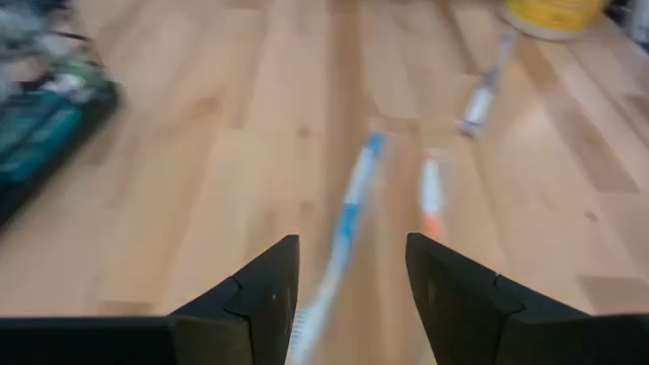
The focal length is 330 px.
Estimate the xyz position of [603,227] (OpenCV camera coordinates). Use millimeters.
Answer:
(207, 31, 242)

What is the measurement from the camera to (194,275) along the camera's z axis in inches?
7.85

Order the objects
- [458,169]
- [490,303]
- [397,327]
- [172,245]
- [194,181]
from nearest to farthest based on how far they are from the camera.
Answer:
[490,303]
[397,327]
[172,245]
[194,181]
[458,169]

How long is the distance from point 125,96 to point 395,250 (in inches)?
10.64

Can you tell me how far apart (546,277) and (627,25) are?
0.445 meters

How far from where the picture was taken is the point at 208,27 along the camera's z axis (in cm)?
37.5

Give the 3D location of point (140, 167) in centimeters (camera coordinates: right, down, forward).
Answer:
(-14.1, -1.3, 24.7)

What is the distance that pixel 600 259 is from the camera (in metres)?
0.226

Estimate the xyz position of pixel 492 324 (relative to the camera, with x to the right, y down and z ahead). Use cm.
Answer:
(3.2, 2.7, 6.3)

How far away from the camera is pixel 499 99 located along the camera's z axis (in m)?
0.330

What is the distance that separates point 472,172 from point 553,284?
0.097m

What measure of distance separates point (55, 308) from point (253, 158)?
15.2 cm

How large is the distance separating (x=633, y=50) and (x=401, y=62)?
31.5 cm

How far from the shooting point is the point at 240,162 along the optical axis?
10.08 inches

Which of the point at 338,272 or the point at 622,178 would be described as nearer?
the point at 338,272

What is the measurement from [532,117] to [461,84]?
75mm

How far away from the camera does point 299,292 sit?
0.198 meters

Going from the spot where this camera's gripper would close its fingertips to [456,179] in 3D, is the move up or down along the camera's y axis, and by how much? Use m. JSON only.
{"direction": "up", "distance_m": 0.024}

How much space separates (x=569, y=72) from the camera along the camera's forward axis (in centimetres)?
37.2

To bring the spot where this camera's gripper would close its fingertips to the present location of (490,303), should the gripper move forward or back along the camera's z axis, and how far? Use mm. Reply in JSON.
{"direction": "back", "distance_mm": 47}

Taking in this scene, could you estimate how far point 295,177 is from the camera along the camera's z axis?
0.822 feet

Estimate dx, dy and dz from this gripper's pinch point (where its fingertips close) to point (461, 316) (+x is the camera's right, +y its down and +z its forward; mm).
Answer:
(20, 10, -37)

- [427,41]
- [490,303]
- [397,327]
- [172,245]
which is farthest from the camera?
[427,41]

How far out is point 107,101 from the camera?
0.273 meters

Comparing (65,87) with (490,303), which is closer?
(490,303)

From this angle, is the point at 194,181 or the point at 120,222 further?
the point at 194,181

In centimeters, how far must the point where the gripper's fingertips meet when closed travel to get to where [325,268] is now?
10.4
